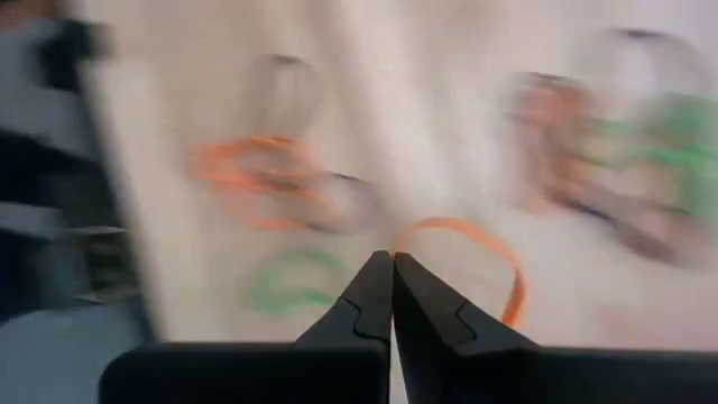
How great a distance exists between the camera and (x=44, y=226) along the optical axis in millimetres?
226

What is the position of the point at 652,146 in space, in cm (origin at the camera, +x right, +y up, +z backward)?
(17.4, 3.4, -21.4)

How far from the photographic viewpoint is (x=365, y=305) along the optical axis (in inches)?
2.80

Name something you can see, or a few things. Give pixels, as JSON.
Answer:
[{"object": "dangling orange rubber band", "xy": [494, 253]}]

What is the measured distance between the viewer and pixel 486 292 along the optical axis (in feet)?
0.742

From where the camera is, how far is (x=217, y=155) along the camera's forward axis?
248mm

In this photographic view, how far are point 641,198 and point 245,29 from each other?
273 millimetres

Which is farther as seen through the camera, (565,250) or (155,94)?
(155,94)

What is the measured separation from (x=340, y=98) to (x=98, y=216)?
18.2 cm

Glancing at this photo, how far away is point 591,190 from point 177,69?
0.927 feet

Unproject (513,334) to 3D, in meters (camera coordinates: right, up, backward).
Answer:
(0.026, -0.022, -0.061)

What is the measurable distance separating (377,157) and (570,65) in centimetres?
13.0

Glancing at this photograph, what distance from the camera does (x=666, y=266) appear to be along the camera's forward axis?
0.213 m

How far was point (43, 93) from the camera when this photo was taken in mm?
265

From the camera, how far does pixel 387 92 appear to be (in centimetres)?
23.4

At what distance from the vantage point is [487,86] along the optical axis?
0.227 m

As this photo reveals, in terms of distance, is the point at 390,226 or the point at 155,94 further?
the point at 155,94
